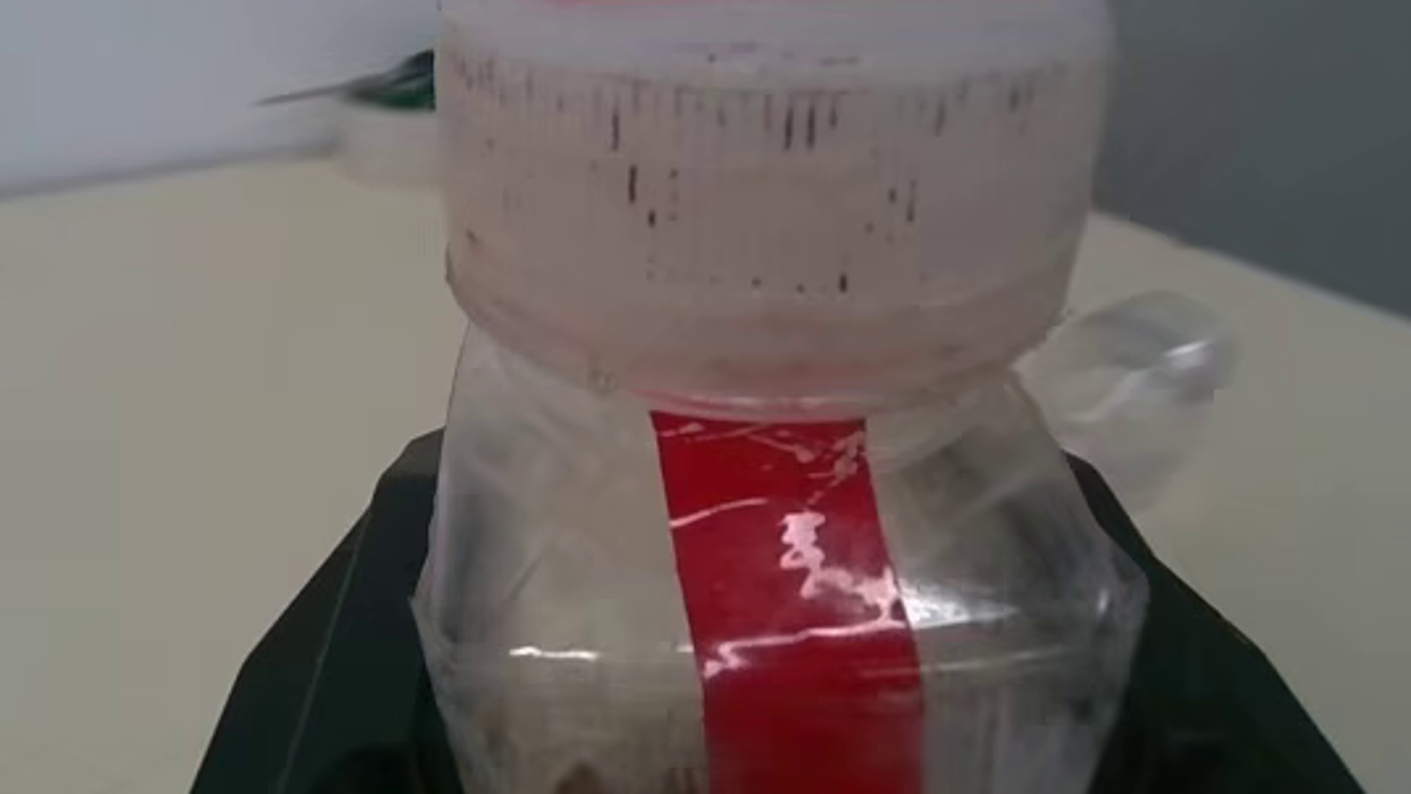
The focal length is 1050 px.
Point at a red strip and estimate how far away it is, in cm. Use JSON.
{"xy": [786, 571], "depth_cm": 5.9}
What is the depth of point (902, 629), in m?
0.058
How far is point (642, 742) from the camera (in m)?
0.058
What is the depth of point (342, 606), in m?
0.066
